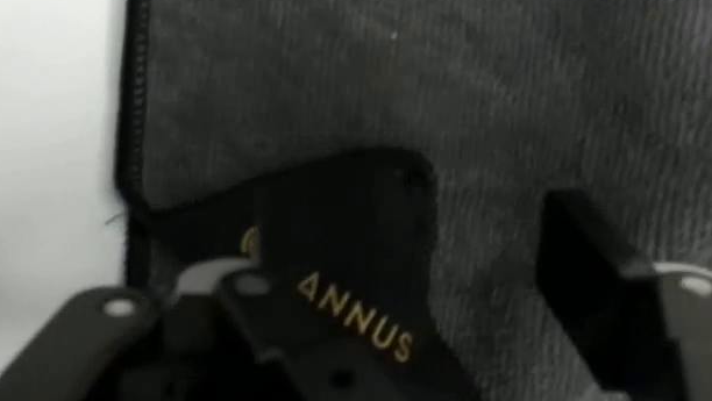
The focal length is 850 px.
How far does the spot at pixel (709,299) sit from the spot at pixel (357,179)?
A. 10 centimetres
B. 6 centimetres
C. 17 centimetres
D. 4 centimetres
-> A.
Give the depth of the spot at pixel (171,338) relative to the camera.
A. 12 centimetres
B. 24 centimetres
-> A.
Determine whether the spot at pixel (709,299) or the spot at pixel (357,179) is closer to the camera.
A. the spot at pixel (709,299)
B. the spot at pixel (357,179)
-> A.
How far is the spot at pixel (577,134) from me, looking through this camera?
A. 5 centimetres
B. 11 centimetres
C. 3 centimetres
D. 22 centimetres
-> D.
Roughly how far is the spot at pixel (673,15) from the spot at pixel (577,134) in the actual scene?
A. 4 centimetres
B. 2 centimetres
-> A.
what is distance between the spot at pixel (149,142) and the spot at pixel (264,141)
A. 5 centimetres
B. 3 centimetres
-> B.
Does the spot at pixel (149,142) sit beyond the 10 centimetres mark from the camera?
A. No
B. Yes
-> B.
